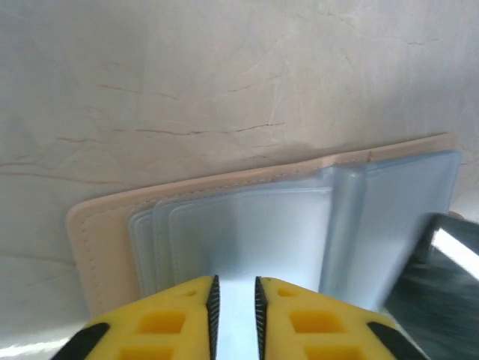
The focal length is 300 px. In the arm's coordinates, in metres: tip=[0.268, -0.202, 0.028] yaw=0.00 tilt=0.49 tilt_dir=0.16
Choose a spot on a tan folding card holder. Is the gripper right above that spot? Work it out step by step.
Tan folding card holder: pixel (97, 223)
Spot straight below the gripper: (226, 277)
Gap right in the picture ≈ -0.035 m
Gap up in the picture ≈ 0.028 m
Picture right, in the arm's axes = (cos(yaw), sin(yaw)) = (cos(0.00), sin(0.00)) = (1.000, 0.000)
Picture up, in the arm's axes = (-sin(yaw), cos(yaw)) = (0.000, 1.000)
Move = gap right · picture right + gap up · picture up = -0.035 · (1.000, 0.000) + 0.028 · (0.000, 1.000) = (-0.035, 0.028) m
Target = tip + move = (0.268, -0.202) + (-0.035, 0.028) = (0.233, -0.174) m
Distance to move = √((-0.035)² + 0.028²) = 0.045 m
Lined up (within 0.02 m)? 0.045 ≥ 0.02, so no
